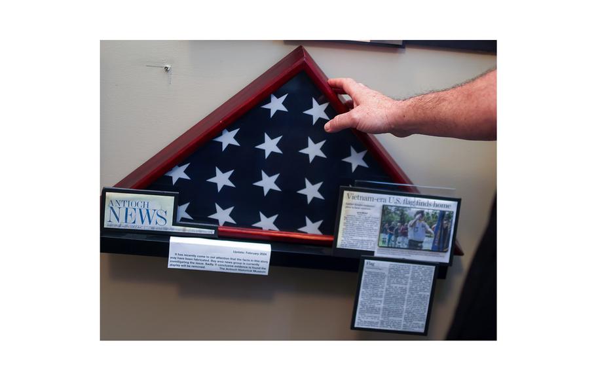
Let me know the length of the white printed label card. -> 0.6 ft.
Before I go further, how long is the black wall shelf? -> 2.0 ft.
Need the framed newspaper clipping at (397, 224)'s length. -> 0.7 ft.
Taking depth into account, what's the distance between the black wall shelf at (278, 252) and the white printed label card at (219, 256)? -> 0.3 ft.
